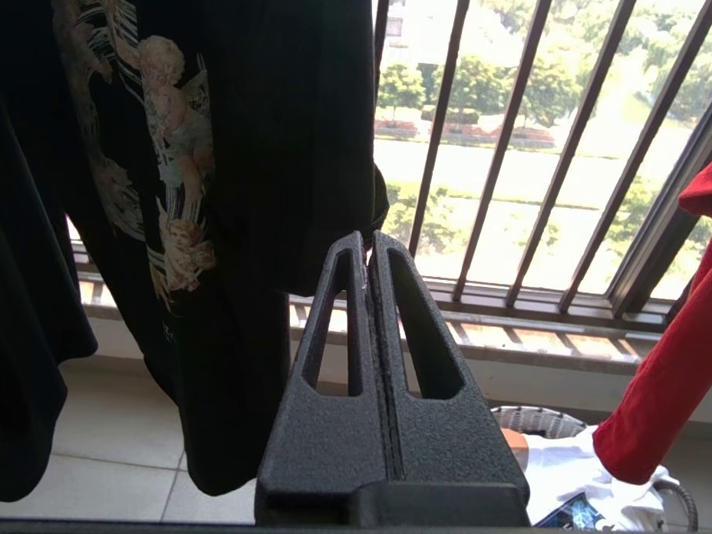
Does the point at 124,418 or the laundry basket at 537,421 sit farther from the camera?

the point at 124,418

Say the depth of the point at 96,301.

around 122.1 cm

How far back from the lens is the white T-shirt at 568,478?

around 89.9 cm

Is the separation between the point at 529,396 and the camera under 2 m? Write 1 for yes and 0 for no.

1

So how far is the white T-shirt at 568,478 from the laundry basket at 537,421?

around 14.7 cm

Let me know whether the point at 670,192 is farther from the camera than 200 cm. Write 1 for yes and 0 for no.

0

